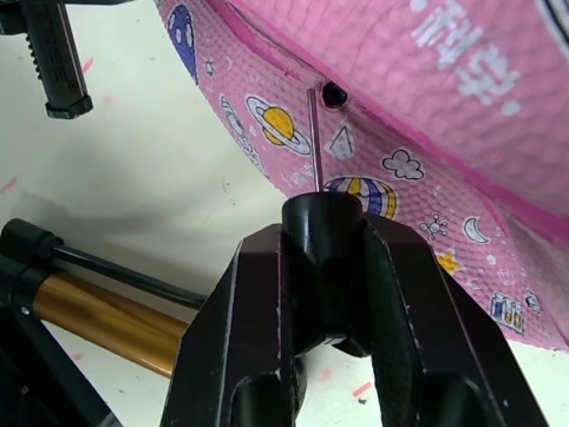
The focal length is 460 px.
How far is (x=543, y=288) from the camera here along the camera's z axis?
77 millimetres

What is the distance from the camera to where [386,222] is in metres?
0.092

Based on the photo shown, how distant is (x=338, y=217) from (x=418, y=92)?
0.116ft

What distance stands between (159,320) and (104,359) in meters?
0.068

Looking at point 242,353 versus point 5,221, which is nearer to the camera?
point 242,353

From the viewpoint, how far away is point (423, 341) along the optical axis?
0.064m

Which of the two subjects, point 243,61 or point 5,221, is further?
point 5,221

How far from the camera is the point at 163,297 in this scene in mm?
259

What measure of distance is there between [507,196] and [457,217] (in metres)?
0.063

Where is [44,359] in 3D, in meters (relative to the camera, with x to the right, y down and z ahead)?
(-0.226, 0.137, 0.429)

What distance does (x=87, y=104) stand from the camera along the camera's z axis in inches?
5.96

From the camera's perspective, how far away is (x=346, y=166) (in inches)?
4.86

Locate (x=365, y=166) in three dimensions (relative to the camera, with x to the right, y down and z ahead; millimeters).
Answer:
(21, -12, 121)

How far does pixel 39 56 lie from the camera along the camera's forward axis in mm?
132

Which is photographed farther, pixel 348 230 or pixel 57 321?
pixel 57 321

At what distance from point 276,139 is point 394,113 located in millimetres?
70

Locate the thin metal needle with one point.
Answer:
[314,137]

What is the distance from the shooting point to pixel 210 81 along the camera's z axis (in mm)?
135
